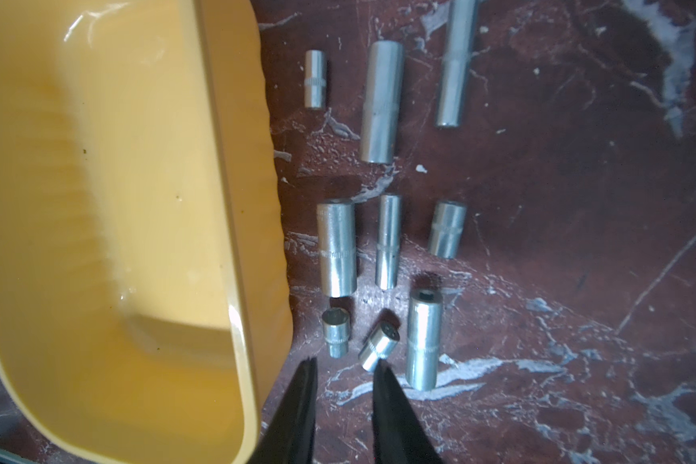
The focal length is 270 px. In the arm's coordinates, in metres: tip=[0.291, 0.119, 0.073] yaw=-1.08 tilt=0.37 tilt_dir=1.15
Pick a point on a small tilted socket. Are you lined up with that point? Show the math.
Small tilted socket: at (377, 346)
Going straight down, the gripper lands at: (370, 293)
Offset right in the image ≈ 0.006 m
Offset up in the image ≈ -0.023 m
Image right, in the arm's axes = (cos(yaw), sin(yaw)) = (cos(-1.08), sin(-1.08)) = (0.471, -0.882)
Image up, in the arm's axes = (-sin(yaw), cos(yaw)) = (0.882, 0.471)
Move = offset right × image right + offset up × image up = 0.006 × (0.471, -0.882) + (-0.023) × (0.882, 0.471) = (-0.017, -0.016) m
New position = tip + move = (0.291, 0.119) + (-0.017, -0.016) = (0.274, 0.103) m
Length of the move = √((-0.017)² + (-0.016)²) = 0.023 m
Lined up (within 0.02 m)? 0.023 ≥ 0.02, so no
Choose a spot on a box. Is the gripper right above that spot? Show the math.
Box: at (149, 184)
Going straight down, the gripper lands at: (370, 293)
Offset right in the image ≈ -0.146 m
Offset up in the image ≈ 0.058 m
Image right, in the arm's axes = (cos(yaw), sin(yaw)) = (cos(-1.08), sin(-1.08)) = (0.471, -0.882)
Image up, in the arm's axes = (-sin(yaw), cos(yaw)) = (0.882, 0.471)
Move = offset right × image right + offset up × image up = -0.146 × (0.471, -0.882) + 0.058 × (0.882, 0.471) = (-0.018, 0.156) m
New position = tip + move = (0.291, 0.119) + (-0.018, 0.156) = (0.273, 0.275) m
Length of the move = √((-0.018)² + 0.156²) = 0.157 m
Lined up (within 0.02 m)? 0.157 ≥ 0.02, so no
